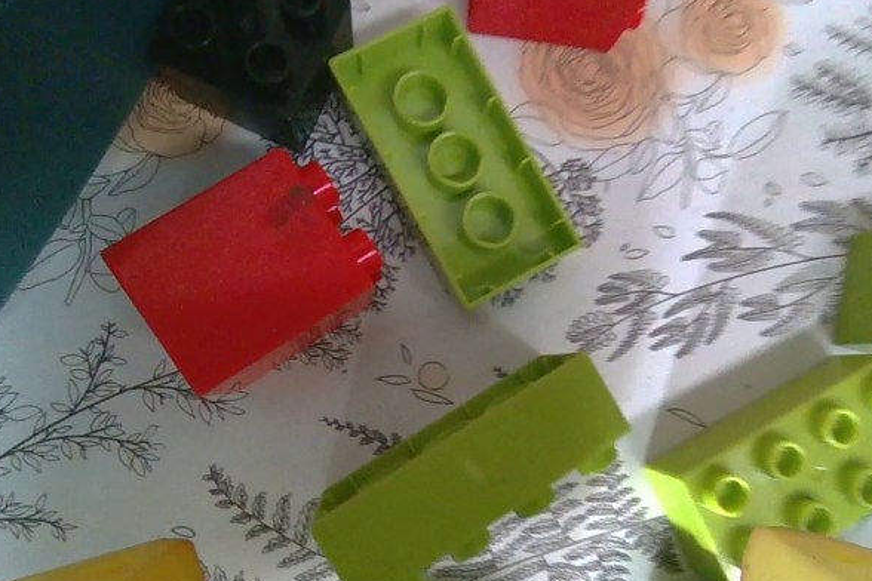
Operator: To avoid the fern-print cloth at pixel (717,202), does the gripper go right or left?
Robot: Left
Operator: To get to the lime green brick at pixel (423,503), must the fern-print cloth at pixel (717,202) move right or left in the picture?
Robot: Left
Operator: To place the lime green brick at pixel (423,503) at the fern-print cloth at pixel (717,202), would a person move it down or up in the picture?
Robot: Up
